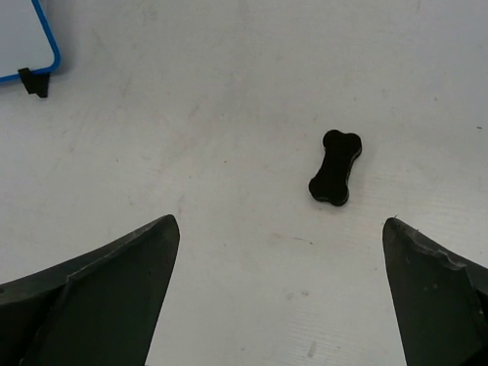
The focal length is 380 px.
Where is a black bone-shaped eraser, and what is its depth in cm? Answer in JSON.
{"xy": [344, 147], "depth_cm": 37.9}
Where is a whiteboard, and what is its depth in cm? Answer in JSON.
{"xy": [18, 40], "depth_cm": 45.3}
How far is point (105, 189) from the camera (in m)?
0.442
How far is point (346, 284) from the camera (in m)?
0.366
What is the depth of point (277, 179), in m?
0.405
